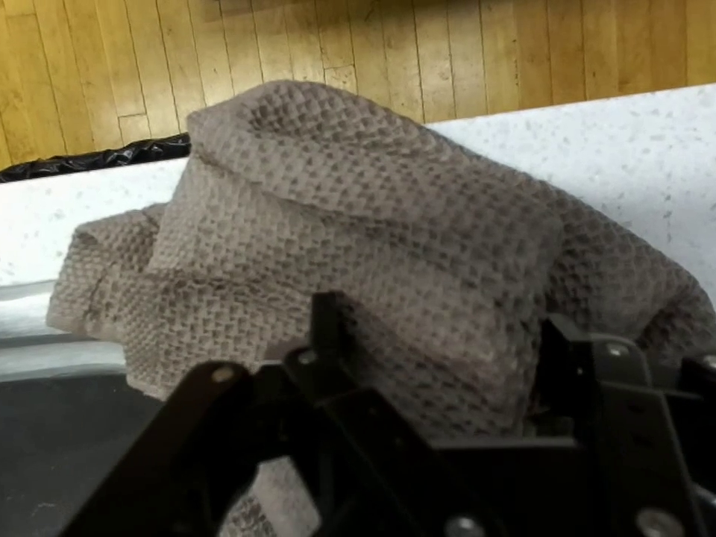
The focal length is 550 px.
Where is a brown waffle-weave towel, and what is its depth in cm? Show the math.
Pixel: (294, 239)
Endpoints: (104, 219), (715, 314)
Apparent span = sqrt((715 - 104)^2 + (314 - 219)^2) = 618 px
Real span ≈ 19.3 cm
Depth = focal length * real span / apparent span = 550 * 19.3 / 618 = 17.2 cm
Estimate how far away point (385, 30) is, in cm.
96.6
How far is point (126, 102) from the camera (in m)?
1.056
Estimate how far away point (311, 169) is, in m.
0.153
